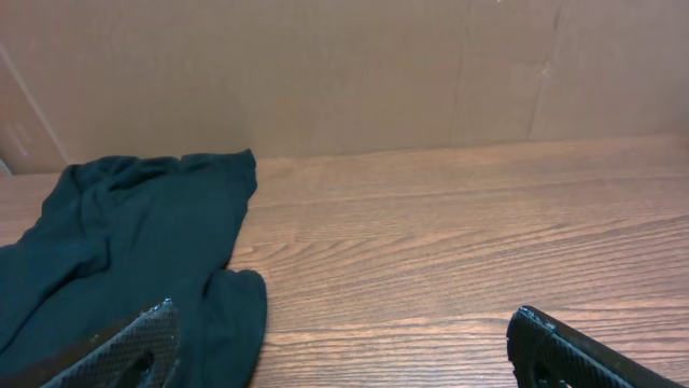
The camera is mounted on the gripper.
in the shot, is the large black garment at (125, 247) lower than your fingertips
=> No.
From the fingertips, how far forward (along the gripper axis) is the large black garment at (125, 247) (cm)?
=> Approximately 23.3 centimeters.
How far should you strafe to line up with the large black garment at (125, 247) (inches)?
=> About 9.2 inches to the left.
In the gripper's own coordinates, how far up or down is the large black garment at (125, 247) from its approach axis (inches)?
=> Go 5.5 inches down.
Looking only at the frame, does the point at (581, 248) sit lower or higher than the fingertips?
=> The point at (581, 248) is higher in the frame.
